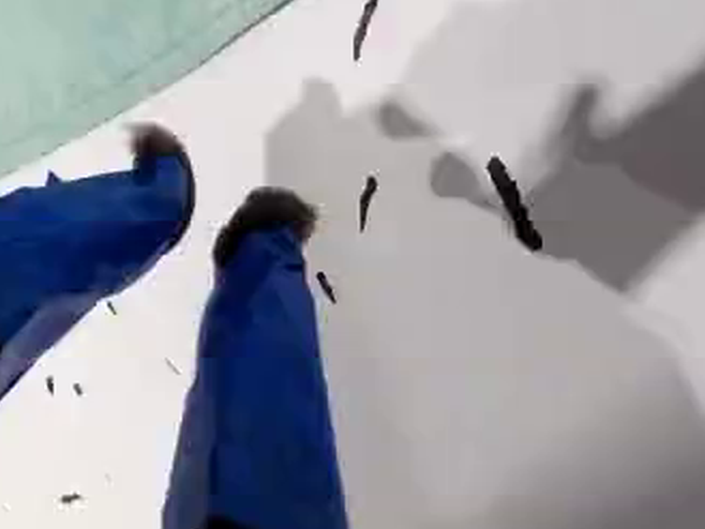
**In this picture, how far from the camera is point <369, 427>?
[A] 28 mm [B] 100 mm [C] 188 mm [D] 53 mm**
C

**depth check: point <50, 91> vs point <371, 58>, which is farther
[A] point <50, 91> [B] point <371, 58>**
A

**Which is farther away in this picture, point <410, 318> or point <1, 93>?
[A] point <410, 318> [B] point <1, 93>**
B

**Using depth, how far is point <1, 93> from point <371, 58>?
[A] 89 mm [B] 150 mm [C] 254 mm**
A

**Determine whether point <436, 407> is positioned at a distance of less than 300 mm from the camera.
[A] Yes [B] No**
A

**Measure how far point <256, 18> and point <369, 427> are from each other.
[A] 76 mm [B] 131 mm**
A

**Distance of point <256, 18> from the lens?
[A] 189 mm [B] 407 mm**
A

